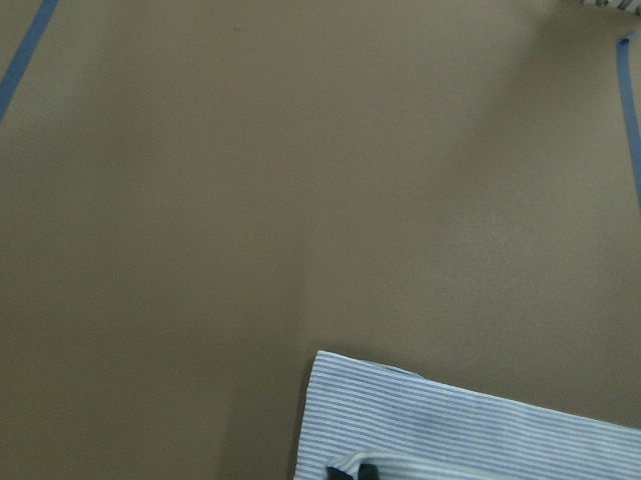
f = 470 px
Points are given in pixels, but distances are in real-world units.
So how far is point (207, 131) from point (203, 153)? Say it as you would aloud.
Sixteen millimetres

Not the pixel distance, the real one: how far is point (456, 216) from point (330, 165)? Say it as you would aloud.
Eighty-one millimetres

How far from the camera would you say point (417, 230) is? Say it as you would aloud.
Two hundred seventy-one millimetres

